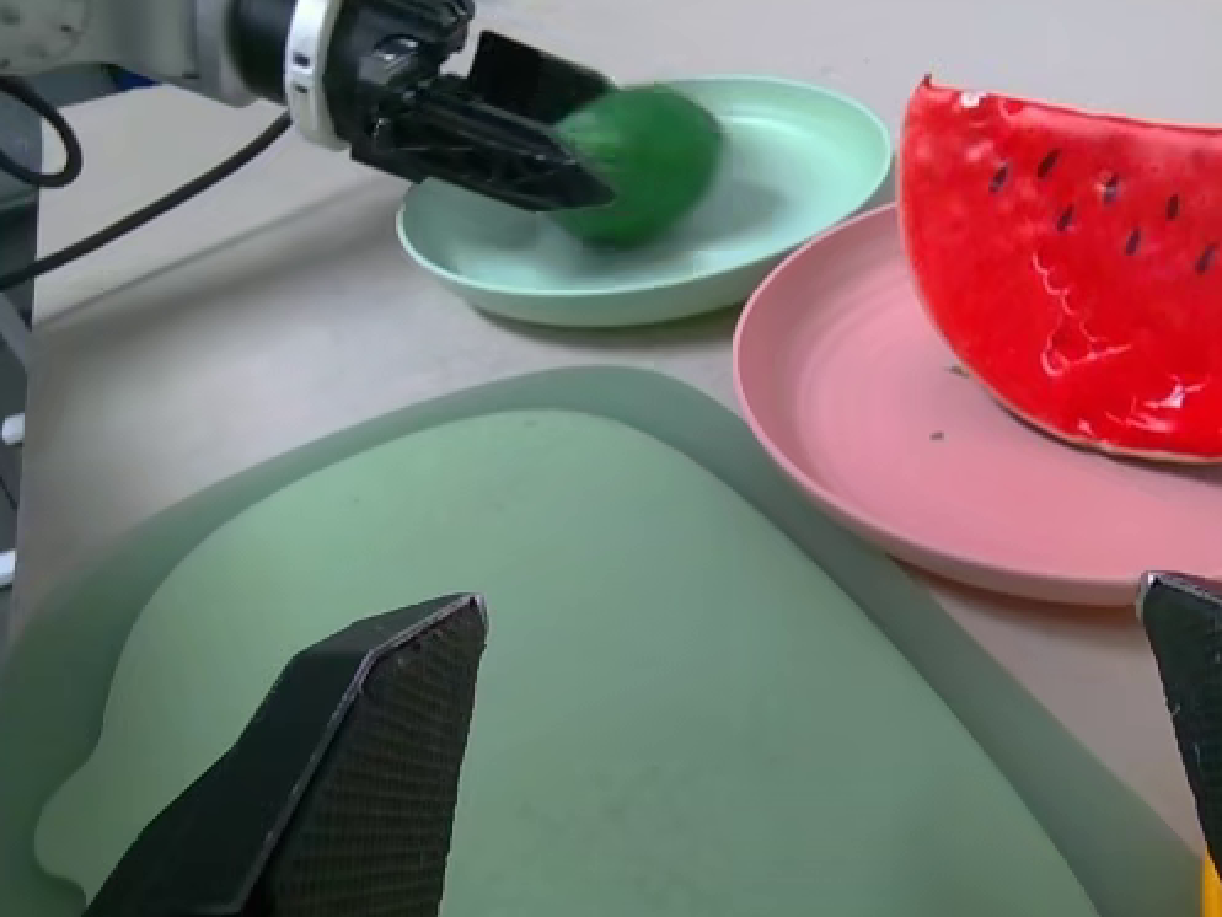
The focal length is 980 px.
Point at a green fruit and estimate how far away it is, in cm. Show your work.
Position in the image: (647, 136)
Edges: (633, 245), (642, 86)
Apparent size = √((642 - 633)² + (245 - 86)²) = 159 px
True size ≈ 5.4 cm
Distance from the camera = focal length · true size / apparent size = 980 · 5.4 / 159 = 33.3 cm
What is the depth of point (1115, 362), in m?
0.247
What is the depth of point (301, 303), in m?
0.374
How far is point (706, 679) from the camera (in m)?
0.216
